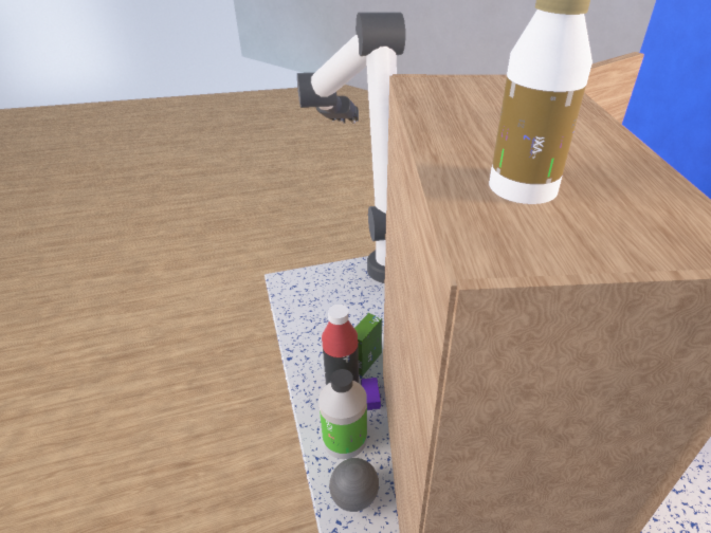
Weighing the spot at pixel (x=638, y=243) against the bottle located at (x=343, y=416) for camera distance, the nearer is the spot at pixel (x=638, y=243).
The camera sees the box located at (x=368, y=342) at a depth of 823 mm.
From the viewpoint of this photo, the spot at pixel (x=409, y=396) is 472 mm away.
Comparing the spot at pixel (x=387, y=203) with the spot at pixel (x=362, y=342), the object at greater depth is the spot at pixel (x=362, y=342).
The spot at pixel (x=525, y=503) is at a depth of 415 mm.
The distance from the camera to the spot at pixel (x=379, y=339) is 860 mm.
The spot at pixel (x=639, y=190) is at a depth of 343 mm.
